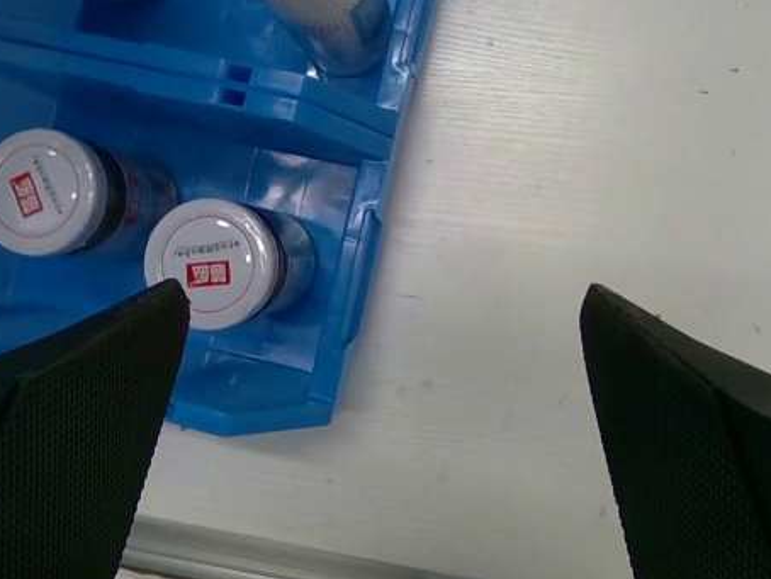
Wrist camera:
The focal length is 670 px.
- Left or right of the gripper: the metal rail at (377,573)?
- left
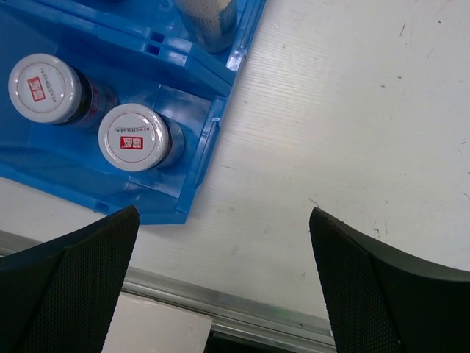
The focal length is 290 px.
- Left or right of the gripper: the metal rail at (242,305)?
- right
